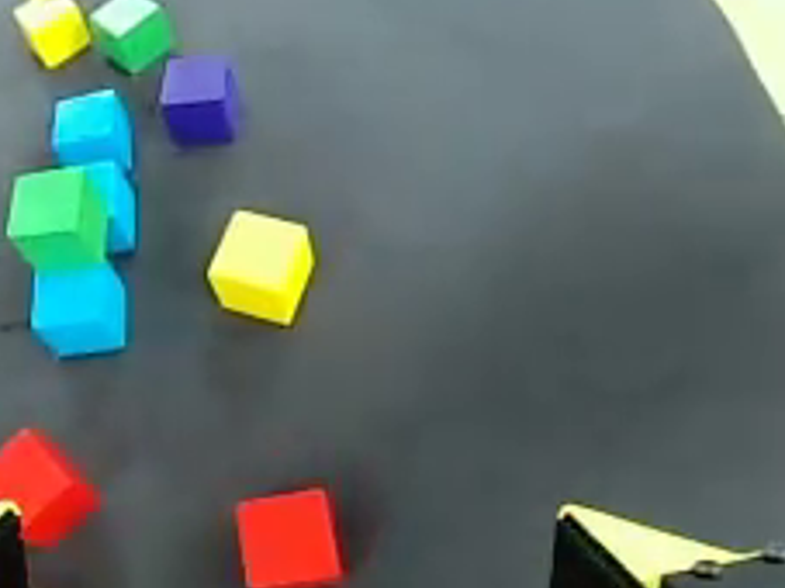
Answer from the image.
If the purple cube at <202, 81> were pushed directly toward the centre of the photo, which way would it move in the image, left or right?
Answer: Right.
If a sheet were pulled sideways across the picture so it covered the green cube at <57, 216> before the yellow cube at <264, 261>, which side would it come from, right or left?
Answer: Left.
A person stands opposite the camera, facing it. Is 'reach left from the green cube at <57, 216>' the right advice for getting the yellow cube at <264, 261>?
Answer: Yes.
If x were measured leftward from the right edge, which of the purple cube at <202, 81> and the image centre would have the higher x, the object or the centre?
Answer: The object.
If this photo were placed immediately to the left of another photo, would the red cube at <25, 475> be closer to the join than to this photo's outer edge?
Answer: No.
